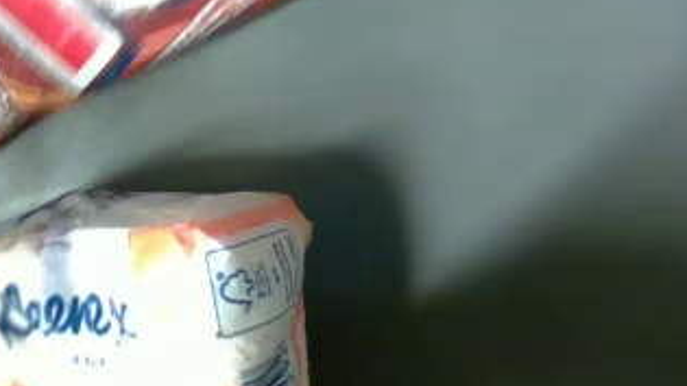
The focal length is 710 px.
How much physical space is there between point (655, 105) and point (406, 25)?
0.125 feet

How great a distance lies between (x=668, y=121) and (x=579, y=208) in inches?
0.68

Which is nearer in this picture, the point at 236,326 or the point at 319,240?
the point at 236,326

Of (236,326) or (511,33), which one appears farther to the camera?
(511,33)

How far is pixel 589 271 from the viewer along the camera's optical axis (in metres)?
0.12

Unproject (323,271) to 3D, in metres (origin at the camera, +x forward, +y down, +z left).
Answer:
(0.123, 0.014, 0.004)

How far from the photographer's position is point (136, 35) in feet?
0.36

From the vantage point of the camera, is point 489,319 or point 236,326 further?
point 489,319

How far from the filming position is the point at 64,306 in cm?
9.3

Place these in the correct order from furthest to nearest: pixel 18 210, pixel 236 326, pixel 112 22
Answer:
1. pixel 18 210
2. pixel 112 22
3. pixel 236 326

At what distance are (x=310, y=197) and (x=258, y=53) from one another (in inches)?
1.00

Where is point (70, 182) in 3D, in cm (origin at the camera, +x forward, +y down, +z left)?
(12.6, -0.2, 5.1)

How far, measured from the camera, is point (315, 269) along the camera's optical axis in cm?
12.3

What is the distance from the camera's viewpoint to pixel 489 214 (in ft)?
0.39

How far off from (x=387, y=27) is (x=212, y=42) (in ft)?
0.09

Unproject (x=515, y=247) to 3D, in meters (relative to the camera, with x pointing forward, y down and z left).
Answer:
(0.119, 0.009, -0.027)

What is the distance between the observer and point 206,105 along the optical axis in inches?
4.74

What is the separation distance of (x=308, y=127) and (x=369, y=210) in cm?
1.7

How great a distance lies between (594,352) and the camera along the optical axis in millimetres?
120

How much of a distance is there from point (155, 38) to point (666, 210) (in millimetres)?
82

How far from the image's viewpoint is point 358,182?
12.0 centimetres

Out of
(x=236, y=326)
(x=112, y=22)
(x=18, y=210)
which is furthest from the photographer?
(x=18, y=210)

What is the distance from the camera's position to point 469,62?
0.12 meters
